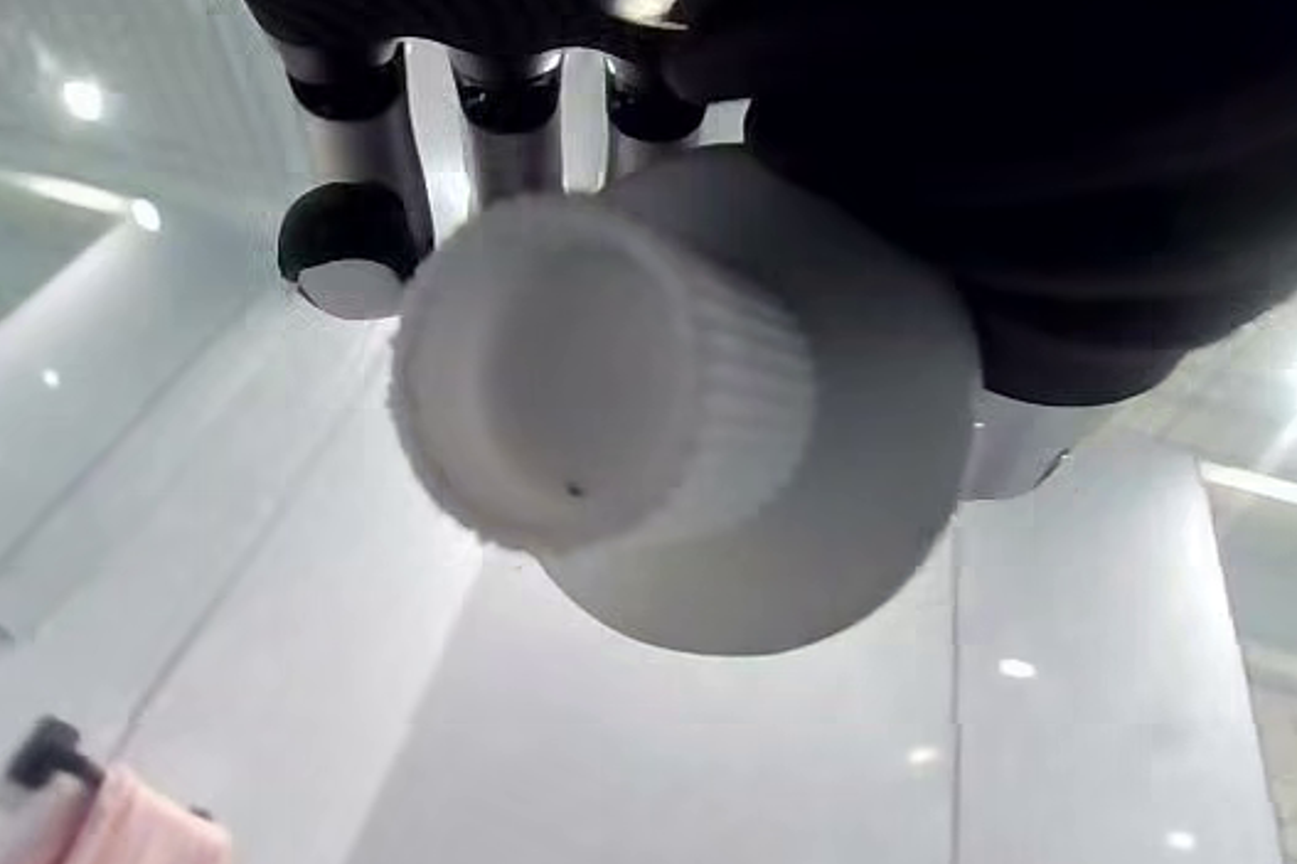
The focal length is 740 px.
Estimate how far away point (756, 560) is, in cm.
7.6
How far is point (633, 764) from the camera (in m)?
1.009
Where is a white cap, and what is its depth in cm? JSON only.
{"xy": [601, 397], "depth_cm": 6.4}
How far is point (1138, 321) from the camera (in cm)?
7.2
